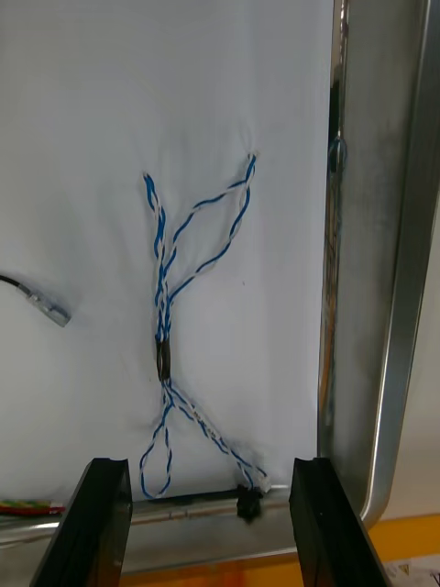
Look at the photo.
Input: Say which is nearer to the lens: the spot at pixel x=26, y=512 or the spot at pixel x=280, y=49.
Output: spot at pixel x=280, y=49
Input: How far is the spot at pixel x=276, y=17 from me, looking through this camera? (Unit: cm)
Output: 10.8
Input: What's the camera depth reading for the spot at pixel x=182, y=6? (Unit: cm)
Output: 10.5
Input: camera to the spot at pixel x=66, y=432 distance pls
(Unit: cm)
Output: 16.6
